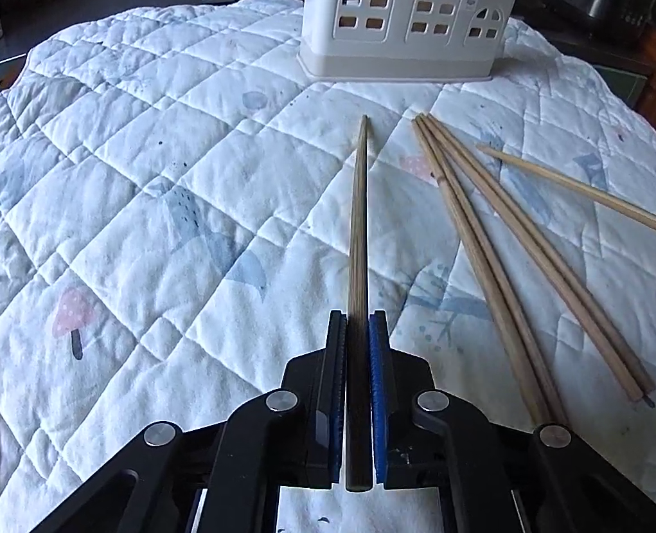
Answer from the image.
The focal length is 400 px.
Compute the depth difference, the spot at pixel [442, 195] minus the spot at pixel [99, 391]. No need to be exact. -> roughly 9 centimetres
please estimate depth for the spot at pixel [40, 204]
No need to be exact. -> roughly 20 centimetres
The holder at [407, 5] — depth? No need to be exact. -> roughly 26 centimetres
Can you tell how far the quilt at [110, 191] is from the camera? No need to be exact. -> roughly 21 centimetres
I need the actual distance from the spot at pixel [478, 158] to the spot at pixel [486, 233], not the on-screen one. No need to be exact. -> roughly 7 centimetres
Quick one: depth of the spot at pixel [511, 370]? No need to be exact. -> roughly 16 centimetres
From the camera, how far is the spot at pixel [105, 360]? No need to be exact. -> roughly 15 centimetres
